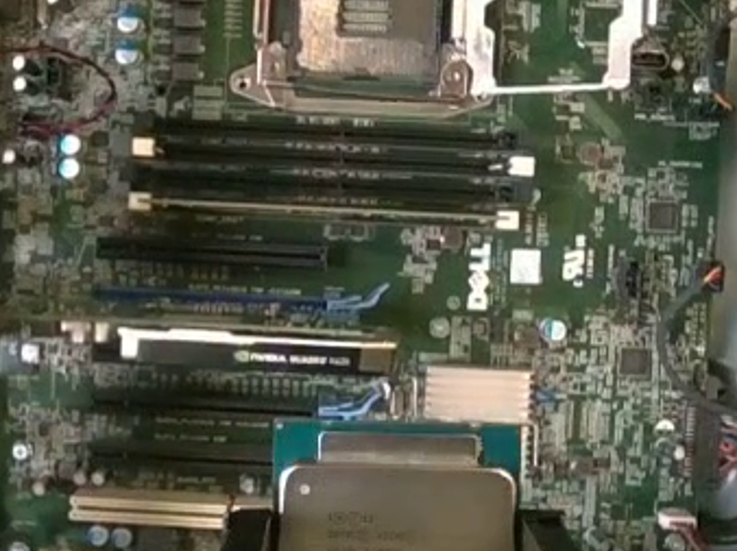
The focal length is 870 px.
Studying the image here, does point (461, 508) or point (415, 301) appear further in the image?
point (415, 301)

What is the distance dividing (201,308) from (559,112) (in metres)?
0.161

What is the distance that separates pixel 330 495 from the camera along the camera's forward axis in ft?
0.506

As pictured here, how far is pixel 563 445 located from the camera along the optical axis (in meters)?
0.350

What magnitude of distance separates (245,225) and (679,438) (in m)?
0.194

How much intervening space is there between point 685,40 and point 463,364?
0.156m

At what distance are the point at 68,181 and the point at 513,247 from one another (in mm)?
179

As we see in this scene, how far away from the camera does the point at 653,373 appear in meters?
0.351

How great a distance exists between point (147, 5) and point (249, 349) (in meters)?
0.153

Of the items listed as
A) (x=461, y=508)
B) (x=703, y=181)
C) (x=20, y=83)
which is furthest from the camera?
(x=703, y=181)

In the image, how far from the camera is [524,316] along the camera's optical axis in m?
0.347

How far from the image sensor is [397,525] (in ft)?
0.506

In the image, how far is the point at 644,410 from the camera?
35.1 cm

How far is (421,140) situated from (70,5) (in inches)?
5.83

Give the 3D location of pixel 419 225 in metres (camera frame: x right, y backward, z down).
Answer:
(0.020, -0.342, -0.020)

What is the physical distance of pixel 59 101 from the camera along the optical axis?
0.334 meters

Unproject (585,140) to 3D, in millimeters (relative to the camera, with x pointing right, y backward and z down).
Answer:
(86, -346, -54)

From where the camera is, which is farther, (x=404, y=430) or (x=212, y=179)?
(x=212, y=179)

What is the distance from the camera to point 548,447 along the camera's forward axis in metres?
0.350

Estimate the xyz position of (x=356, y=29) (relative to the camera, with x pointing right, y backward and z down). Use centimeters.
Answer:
(-0.5, -33.8, -9.7)

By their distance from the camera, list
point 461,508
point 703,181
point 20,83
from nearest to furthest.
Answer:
point 461,508 < point 20,83 < point 703,181

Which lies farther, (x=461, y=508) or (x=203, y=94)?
(x=203, y=94)

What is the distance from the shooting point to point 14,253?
338 mm
